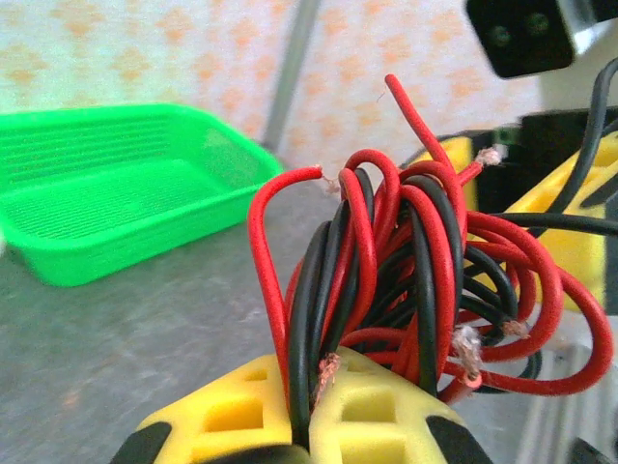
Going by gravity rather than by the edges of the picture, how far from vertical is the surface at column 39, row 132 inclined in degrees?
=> 11
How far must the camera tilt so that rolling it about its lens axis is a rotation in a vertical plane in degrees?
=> 34
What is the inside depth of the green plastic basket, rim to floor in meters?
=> 0.093
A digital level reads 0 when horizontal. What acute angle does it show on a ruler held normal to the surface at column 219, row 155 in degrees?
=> 11
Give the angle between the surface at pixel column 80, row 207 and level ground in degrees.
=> 0
